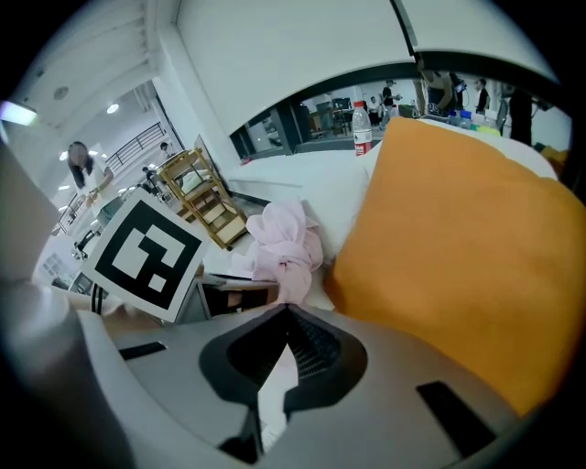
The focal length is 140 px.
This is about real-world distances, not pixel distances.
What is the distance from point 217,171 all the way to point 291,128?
52.10 inches

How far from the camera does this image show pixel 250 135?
54.86 inches

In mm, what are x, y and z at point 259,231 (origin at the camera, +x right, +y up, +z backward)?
(-67, 11, -295)

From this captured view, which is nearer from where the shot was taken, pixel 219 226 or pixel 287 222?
pixel 287 222

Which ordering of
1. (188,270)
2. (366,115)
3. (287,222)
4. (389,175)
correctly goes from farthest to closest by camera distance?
(366,115), (287,222), (389,175), (188,270)

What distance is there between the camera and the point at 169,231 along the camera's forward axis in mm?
76

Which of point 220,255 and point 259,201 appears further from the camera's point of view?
point 259,201

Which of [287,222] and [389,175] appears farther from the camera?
[287,222]

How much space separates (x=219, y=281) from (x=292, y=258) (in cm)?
12.8

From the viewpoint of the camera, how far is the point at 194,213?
2.529 ft

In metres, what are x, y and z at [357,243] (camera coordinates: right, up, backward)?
(0.108, -0.011, -0.210)

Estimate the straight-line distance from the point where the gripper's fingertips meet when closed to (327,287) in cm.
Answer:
21.4

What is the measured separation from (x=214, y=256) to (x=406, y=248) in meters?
1.171

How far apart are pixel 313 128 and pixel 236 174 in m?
0.855

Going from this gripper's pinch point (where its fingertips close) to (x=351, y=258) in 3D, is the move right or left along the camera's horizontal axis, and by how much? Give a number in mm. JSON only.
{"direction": "right", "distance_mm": 108}

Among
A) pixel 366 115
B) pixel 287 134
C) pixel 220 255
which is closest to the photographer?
pixel 366 115

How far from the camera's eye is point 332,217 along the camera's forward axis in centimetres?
30.0

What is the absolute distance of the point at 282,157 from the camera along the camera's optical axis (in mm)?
994

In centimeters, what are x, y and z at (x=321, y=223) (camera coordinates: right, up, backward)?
(7.1, 3.1, -31.1)

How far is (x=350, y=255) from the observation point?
0.224m

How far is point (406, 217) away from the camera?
0.134 meters

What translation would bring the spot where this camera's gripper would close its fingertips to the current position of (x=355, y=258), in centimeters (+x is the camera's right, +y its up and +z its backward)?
(11.1, 1.7, -10.2)

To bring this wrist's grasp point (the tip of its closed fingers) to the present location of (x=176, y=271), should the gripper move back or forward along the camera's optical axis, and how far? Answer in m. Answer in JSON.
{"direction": "back", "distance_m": 0.031}

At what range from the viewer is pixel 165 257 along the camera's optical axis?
72mm

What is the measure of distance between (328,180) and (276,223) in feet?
0.532

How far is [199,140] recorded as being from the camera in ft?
4.690

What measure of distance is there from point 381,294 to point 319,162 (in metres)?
0.667
